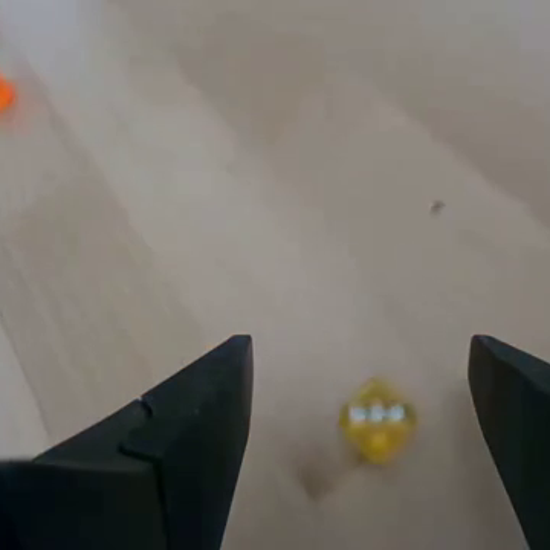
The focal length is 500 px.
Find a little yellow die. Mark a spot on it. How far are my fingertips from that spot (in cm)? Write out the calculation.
Where the fingertips would meet: at (369, 355), depth: about 10.9 cm
Little yellow die: at (376, 423), depth: about 11.7 cm
Ahead = object depth - fingertip depth = 11.7 - 10.9 = 0.8 cm
Right of the fingertips: about 0.2 cm
Down from the fingertips: about 1.7 cm
Total distance = sqrt(ahead^2 + right^2 + down^2) = sqrt(0.8^2 + 0.2^2 + 1.7^2) = 1.9 cm
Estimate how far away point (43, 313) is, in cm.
14.6
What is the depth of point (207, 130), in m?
0.172
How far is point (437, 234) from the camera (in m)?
0.142
